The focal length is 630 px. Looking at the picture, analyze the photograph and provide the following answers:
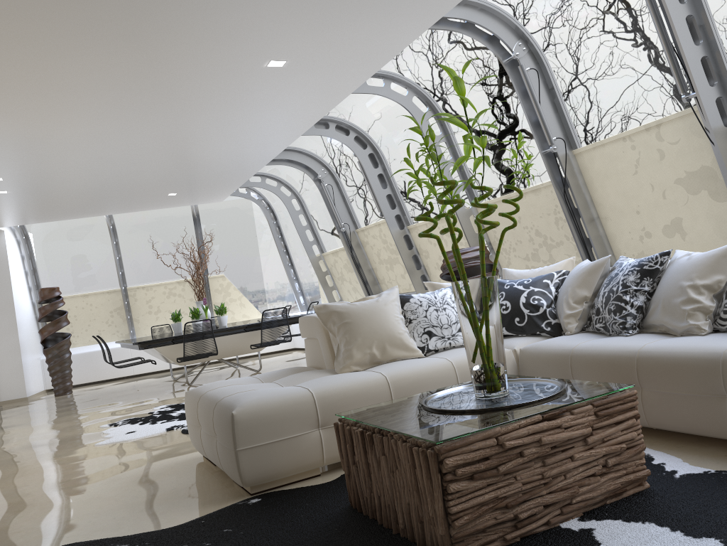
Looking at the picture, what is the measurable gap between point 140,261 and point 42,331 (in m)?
2.34

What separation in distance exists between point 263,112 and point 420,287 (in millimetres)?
3339

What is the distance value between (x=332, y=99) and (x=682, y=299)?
4059 millimetres

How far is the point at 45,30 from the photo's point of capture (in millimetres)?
3999

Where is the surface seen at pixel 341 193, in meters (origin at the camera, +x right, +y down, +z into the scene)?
(-0.34, -1.24, 9.76)

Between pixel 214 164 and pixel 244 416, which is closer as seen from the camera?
pixel 244 416

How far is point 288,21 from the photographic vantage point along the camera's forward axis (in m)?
4.41

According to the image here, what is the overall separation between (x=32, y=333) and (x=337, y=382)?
9.77 m

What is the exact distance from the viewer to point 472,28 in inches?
214

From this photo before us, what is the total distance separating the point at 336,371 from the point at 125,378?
366 inches

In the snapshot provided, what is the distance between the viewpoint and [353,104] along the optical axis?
7.66 meters

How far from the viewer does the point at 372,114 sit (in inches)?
308

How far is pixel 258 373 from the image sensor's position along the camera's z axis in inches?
365

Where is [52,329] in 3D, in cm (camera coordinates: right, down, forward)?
(-516, 94, 1044)

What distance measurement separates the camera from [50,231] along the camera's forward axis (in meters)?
11.6

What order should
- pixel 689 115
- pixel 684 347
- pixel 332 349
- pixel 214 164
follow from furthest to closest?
pixel 214 164 > pixel 689 115 > pixel 332 349 > pixel 684 347

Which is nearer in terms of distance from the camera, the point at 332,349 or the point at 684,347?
the point at 684,347

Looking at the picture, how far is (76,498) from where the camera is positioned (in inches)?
148

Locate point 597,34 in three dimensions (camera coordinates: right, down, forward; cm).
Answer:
(187, -191, 505)

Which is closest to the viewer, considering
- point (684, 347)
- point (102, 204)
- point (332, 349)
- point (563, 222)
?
point (684, 347)

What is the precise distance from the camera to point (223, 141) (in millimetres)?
7241

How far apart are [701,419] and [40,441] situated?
572 centimetres

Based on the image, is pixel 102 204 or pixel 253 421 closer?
pixel 253 421
